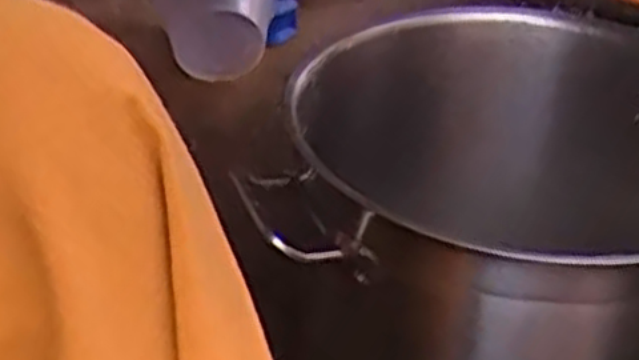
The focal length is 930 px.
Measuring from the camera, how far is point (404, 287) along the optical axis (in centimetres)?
53.5

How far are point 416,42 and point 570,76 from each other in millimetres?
124

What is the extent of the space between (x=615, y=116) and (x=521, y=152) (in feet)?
0.308

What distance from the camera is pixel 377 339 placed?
0.573 metres

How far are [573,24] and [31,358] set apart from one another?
0.522m

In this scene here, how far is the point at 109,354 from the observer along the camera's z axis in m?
0.323

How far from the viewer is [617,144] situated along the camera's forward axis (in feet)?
2.492

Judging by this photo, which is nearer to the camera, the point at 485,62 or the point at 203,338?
the point at 203,338

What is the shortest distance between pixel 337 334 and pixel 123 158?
30.6 centimetres

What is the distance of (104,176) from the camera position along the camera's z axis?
0.308 m

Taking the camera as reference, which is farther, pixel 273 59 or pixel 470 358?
pixel 273 59

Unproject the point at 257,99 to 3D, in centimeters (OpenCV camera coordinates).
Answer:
(-8.6, -11.0, 129.1)

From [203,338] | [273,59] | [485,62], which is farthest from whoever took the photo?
[273,59]

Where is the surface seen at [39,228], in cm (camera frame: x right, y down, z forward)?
(-9.1, 1.6, 29.9)

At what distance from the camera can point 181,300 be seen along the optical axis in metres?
0.342

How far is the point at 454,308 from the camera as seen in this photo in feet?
1.715

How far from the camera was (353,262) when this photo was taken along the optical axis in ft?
1.797

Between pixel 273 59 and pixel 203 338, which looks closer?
pixel 203 338

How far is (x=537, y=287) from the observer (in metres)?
0.493

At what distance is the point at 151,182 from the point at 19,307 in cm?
6.1

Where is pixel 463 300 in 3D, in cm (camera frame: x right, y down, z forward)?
(8.0, 6.7, 51.4)

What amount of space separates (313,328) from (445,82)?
0.296m

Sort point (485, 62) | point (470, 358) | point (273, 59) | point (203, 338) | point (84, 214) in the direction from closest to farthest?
point (84, 214), point (203, 338), point (470, 358), point (485, 62), point (273, 59)
